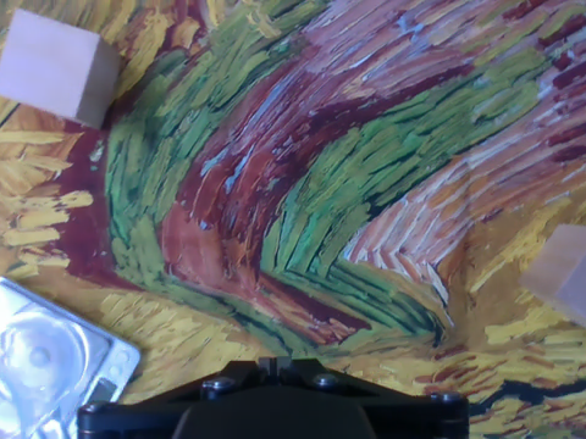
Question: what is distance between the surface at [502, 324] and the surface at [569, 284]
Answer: Roughly 7.4 cm.

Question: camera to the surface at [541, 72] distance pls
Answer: 44.2 cm or so.

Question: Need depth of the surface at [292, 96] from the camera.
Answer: 43.3 cm, roughly.

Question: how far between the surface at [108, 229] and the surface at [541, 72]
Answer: Straight line: 36.4 cm.

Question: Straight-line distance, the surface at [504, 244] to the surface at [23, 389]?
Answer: The distance is about 39.2 cm.

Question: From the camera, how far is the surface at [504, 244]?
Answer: Roughly 44.6 cm.

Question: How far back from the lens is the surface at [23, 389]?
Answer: Depth: 42.2 cm.

